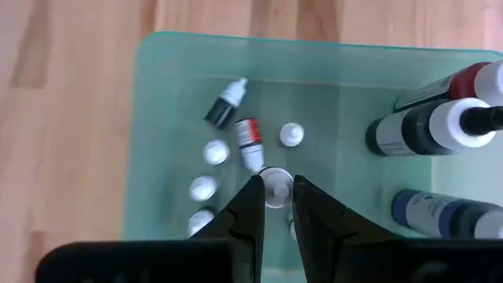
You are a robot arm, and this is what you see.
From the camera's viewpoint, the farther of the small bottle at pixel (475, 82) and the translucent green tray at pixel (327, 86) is the translucent green tray.
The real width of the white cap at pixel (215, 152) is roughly 2 cm.
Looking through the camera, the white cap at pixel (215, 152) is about 19 cm away.
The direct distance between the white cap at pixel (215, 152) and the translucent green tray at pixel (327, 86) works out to 12 cm.
